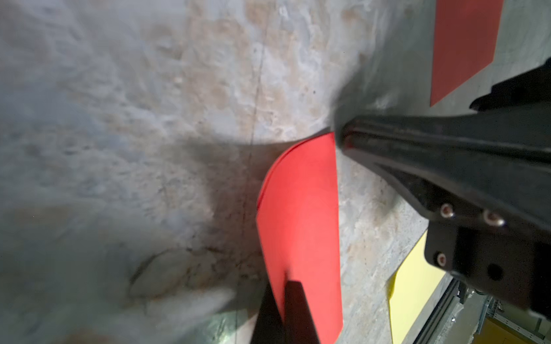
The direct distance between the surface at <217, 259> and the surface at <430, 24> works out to 15.7 cm.
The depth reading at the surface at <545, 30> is 27.9 cm.
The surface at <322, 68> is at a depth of 8.5 cm.
